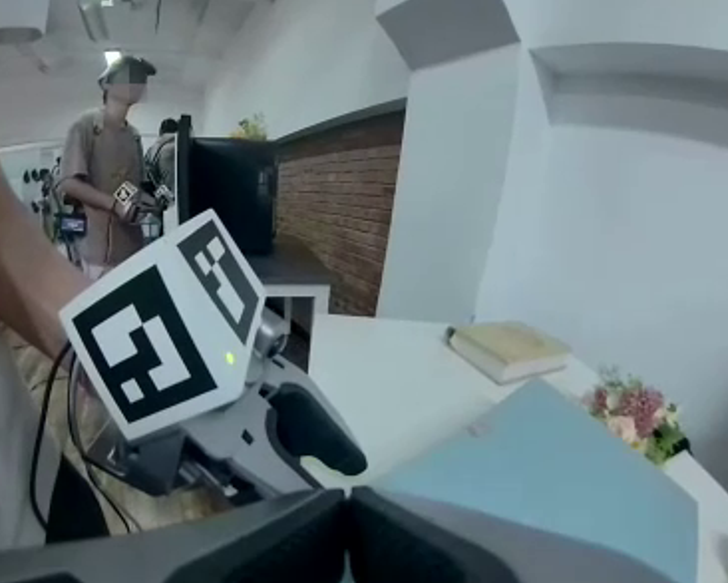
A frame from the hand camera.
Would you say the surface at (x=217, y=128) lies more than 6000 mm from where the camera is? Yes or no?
No.
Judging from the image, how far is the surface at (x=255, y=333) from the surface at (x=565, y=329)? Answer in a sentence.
Going straight from the surface at (x=255, y=333) to the surface at (x=565, y=329) covers 908 mm.
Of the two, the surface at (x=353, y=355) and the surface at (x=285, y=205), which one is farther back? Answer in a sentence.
Between the surface at (x=285, y=205) and the surface at (x=353, y=355), the one that lies farther from the camera is the surface at (x=285, y=205).
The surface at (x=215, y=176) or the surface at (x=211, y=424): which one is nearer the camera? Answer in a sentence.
Weighing the surface at (x=215, y=176) against the surface at (x=211, y=424) for camera distance, the nearer is the surface at (x=211, y=424).
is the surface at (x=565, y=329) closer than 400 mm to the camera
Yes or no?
No.
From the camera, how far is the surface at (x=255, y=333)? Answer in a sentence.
The surface at (x=255, y=333) lies at roughly 139 mm from the camera.
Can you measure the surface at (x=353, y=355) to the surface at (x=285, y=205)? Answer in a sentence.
Between the surface at (x=353, y=355) and the surface at (x=285, y=205), the distance is 2097 mm.
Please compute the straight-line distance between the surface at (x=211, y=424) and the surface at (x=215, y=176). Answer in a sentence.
From the surface at (x=211, y=424) to the surface at (x=215, y=176) it is 1280 mm.
